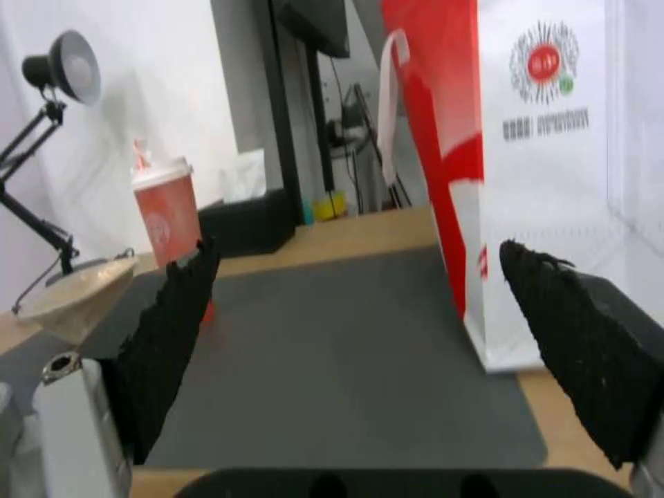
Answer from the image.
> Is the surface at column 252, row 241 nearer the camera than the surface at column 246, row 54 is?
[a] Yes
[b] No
a
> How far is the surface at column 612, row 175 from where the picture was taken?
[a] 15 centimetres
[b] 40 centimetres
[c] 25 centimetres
c
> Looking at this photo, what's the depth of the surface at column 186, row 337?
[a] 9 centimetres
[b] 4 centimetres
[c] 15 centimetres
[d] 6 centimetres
a
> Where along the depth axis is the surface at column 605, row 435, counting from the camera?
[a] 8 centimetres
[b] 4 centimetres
a
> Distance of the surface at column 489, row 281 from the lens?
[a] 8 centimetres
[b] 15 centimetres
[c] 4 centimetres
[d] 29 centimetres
d
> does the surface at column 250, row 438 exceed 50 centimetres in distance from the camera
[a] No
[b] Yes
a
